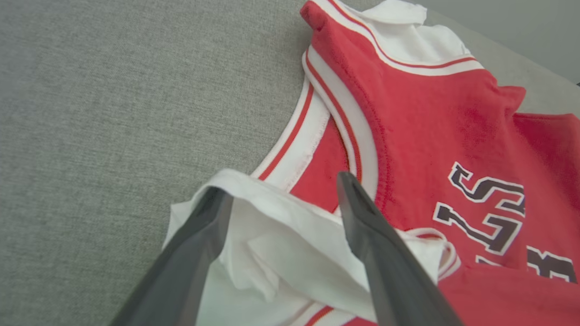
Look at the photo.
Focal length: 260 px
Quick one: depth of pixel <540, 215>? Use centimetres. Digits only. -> 21.1
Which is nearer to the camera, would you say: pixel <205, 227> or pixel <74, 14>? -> pixel <205, 227>
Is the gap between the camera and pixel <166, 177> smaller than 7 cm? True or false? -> False.
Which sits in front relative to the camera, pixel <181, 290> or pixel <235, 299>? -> pixel <181, 290>
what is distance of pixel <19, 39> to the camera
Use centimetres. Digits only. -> 12.5
